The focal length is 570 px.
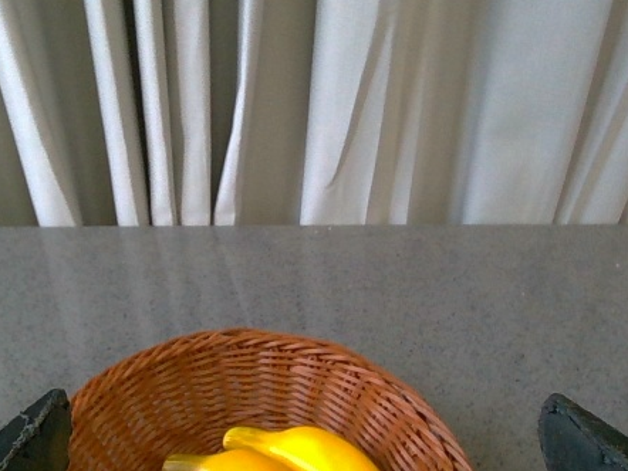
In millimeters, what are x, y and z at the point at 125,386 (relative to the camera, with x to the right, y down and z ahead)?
(-116, 93, 332)

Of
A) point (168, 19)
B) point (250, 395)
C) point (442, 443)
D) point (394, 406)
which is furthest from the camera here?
point (168, 19)

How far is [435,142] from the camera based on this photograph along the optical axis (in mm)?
614

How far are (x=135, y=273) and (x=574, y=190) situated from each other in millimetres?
467

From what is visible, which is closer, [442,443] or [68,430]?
[68,430]

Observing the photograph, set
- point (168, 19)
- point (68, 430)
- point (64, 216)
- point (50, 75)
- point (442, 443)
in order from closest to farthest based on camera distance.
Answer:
point (68, 430) < point (442, 443) < point (168, 19) < point (50, 75) < point (64, 216)

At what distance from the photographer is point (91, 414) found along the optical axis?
312mm

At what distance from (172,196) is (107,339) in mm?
208

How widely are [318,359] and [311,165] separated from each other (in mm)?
284

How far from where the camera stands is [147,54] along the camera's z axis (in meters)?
0.537

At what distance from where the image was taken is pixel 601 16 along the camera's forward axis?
0.524 metres

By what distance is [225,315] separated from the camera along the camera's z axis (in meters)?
0.495

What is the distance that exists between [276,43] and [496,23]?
20.2 centimetres

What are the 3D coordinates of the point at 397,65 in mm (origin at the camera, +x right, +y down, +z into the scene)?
(75, -155, 542)

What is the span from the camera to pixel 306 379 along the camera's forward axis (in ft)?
1.179

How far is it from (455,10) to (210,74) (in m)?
0.235

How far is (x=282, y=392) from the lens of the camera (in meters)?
0.365

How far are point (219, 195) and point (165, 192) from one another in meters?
0.059

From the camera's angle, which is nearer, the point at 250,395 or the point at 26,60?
the point at 250,395

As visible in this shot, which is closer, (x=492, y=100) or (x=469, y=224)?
(x=492, y=100)

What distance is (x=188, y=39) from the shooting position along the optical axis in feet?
1.749

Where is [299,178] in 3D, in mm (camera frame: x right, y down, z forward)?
(-18, -62, 631)

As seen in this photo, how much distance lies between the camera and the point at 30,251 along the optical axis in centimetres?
57.3
